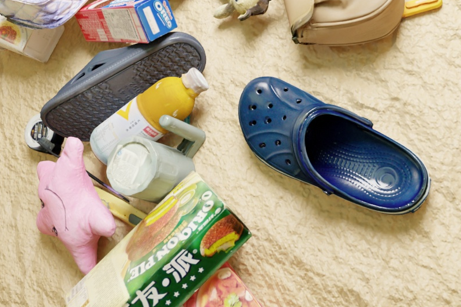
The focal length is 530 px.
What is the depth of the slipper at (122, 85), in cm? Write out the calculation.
Opposite edges: (45, 125), (193, 37)
Real size across the view ≈ 25.8 cm
Apparent size = √((193 − 45)² + (125 − 37)²) = 172 px
Depth = focal length × real size ÷ apparent size = 530 × 25.8 ÷ 172 = 79.5 cm
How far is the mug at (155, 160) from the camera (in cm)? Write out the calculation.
Opposite edges: (117, 191), (191, 124)
Real size across the view ≈ 13.5 cm
Apparent size = √((191 − 117)² + (191 − 124)²) = 100 px
Depth = focal length × real size ÷ apparent size = 530 × 13.5 ÷ 100 = 71.5 cm
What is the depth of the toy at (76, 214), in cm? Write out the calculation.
Opposite edges: (40, 161), (88, 273)
Real size across the view ≈ 17.9 cm
Apparent size = √((88 − 40)² + (273 − 161)²) = 122 px
Depth = focal length × real size ÷ apparent size = 530 × 17.9 ÷ 122 = 77.8 cm
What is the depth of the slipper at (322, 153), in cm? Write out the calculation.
Opposite edges: (238, 104), (429, 191)
Real size across the view ≈ 24.7 cm
Apparent size = √((429 − 238)² + (191 − 104)²) = 210 px
Depth = focal length × real size ÷ apparent size = 530 × 24.7 ÷ 210 = 62.3 cm
